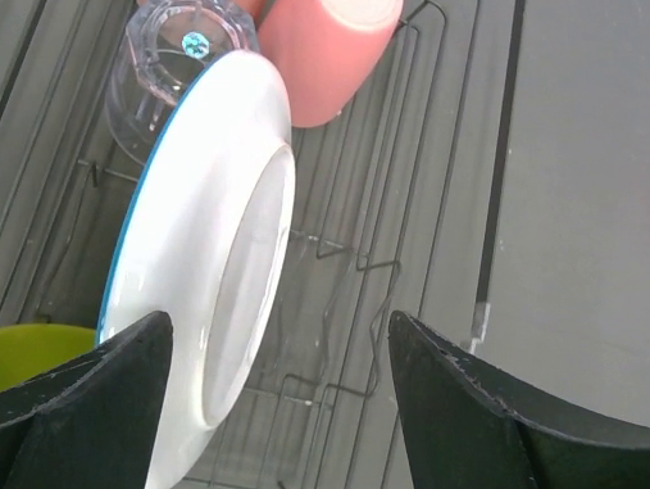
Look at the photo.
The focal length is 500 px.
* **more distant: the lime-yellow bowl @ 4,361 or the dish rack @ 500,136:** The dish rack
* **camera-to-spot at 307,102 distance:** 12.6 inches
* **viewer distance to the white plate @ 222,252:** 6.8 inches
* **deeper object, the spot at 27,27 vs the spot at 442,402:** The spot at 27,27
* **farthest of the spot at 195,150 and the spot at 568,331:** The spot at 568,331
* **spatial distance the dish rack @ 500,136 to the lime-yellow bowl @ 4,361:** 16.3 inches
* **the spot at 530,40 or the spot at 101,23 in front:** The spot at 101,23
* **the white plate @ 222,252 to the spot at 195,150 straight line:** 1.4 inches
